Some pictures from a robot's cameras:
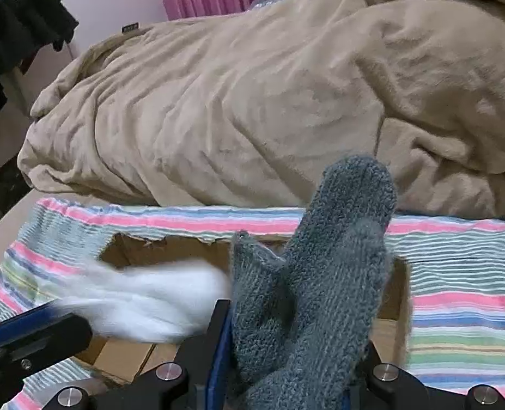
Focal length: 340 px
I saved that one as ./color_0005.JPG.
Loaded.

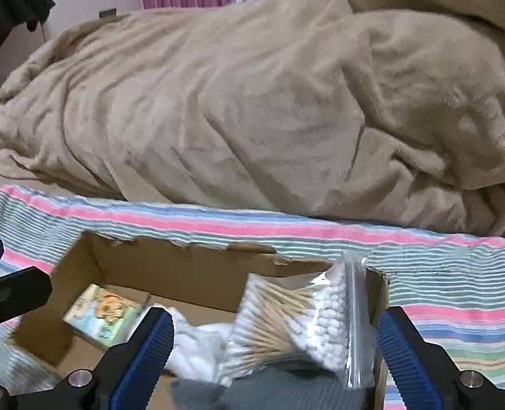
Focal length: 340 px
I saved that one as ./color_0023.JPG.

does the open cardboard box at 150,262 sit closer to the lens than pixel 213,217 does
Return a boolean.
true
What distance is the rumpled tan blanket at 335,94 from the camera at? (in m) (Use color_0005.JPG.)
0.294 metres
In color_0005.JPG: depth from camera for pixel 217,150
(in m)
0.382 metres
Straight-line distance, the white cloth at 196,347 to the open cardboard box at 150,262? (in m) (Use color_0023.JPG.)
0.089 metres
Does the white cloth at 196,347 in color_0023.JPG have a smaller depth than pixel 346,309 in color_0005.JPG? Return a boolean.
false
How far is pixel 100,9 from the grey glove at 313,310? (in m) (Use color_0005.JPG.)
2.615 metres
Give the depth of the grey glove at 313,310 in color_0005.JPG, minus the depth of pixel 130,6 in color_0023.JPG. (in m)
-2.274 metres
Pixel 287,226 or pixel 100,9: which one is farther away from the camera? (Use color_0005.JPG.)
pixel 100,9
